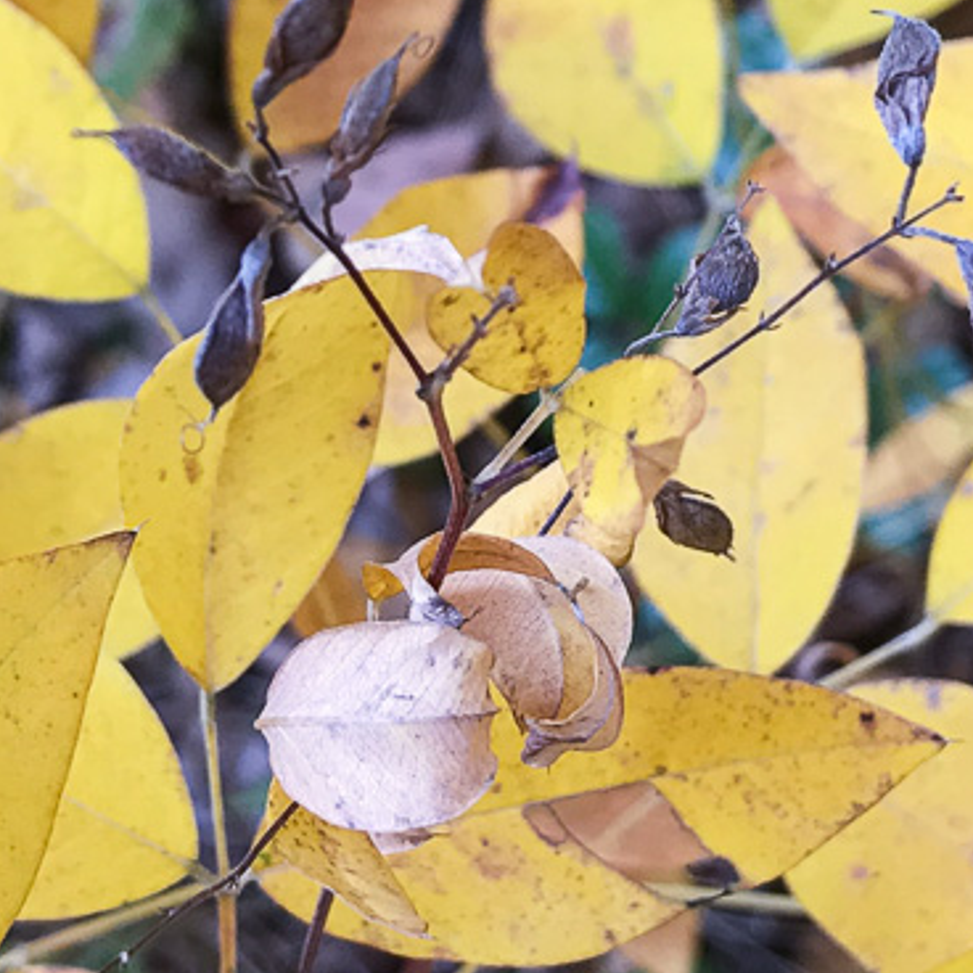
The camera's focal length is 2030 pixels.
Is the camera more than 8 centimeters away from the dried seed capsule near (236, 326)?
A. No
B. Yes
B
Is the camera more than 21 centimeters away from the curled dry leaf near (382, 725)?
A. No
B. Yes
A
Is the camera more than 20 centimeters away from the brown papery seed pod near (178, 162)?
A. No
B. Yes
A
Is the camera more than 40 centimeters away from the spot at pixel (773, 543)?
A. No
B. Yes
A
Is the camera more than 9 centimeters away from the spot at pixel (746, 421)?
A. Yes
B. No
A
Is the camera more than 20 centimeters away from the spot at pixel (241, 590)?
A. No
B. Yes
A
